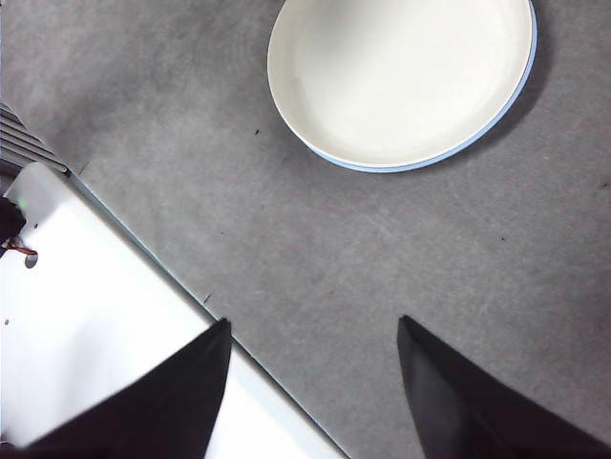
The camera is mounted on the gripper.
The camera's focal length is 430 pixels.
The gripper is lined up with the white plate at (401, 77) once it moves 72 millimeters to the right and 59 millimeters up.
